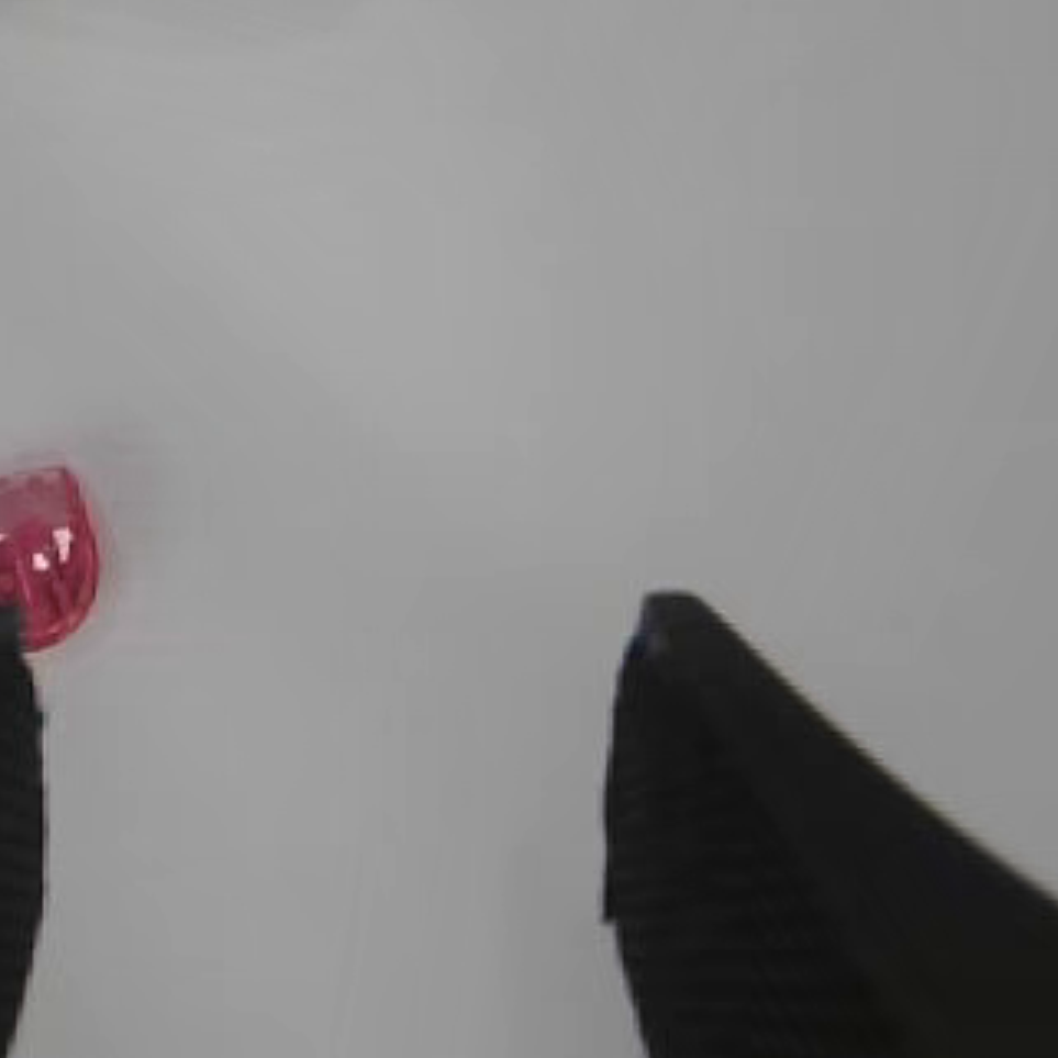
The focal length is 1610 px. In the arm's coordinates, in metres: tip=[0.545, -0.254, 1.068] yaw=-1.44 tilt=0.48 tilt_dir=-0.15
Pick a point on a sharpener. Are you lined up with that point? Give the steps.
Sharpener: at (18, 555)
Going straight down, the gripper lands at: (136, 441)
Error right in the image ≈ -0.028 m
Error up in the image ≈ -0.025 m
Image right, in the arm's axes = (cos(yaw), sin(yaw)) = (cos(-1.44), sin(-1.44)) = (0.130, -0.991)
Image up, in the arm's axes = (-sin(yaw), cos(yaw)) = (0.991, 0.130)
Move = error right * image right + error up * image up = -0.028 * (0.130, -0.991) + (-0.025) * (0.991, 0.130) = (-0.028, 0.024) m
Target = tip + move = (0.545, -0.254) + (-0.028, 0.024) = (0.517, -0.230) m
Length of the move = sqrt((-0.028)^2 + 0.024^2) = 0.037 m
Lined up (within 0.02 m)? 0.037 >= 0.02, so no
